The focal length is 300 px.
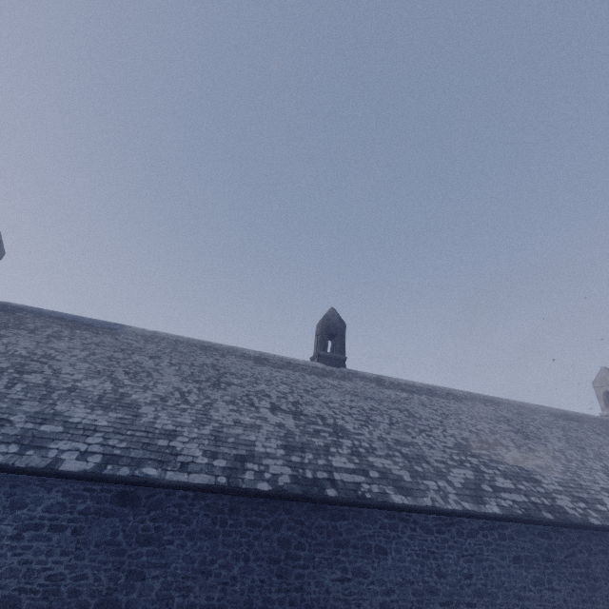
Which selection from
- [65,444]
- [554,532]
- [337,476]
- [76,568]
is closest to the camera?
[76,568]

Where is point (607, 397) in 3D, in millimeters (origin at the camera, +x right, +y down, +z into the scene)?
(23281, 7127, 23391)

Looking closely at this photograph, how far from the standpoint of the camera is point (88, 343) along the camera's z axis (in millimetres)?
13148

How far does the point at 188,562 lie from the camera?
7.41 meters

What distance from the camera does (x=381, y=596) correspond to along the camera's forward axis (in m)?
8.18

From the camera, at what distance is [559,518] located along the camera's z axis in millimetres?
10492

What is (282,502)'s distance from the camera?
8.52 metres

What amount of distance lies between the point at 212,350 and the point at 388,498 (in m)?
10.5

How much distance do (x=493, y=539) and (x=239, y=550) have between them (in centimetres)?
797

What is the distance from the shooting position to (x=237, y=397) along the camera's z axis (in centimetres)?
1230

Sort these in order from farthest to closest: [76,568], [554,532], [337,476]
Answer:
[554,532] → [337,476] → [76,568]

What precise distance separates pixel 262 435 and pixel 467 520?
7117mm

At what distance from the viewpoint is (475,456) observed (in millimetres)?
12836

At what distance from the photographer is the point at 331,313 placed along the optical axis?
19766 mm

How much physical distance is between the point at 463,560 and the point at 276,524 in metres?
5.87

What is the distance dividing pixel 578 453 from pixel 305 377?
14.3 m

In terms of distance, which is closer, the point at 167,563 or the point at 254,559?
the point at 167,563

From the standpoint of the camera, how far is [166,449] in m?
8.82

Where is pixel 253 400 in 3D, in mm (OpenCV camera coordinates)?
(-2078, 3904, 12430)

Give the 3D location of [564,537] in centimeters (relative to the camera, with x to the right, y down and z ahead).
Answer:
(884, 790, 1034)

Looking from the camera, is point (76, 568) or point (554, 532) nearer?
point (76, 568)

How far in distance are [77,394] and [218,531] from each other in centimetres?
633

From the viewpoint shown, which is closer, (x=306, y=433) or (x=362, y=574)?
(x=362, y=574)
